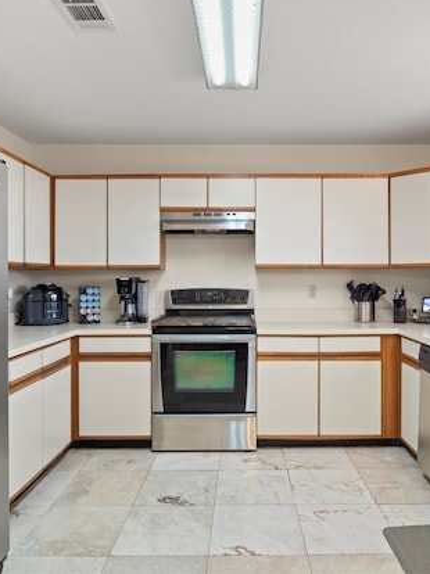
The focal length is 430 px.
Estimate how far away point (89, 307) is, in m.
3.654
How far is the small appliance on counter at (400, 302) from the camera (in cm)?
360.9
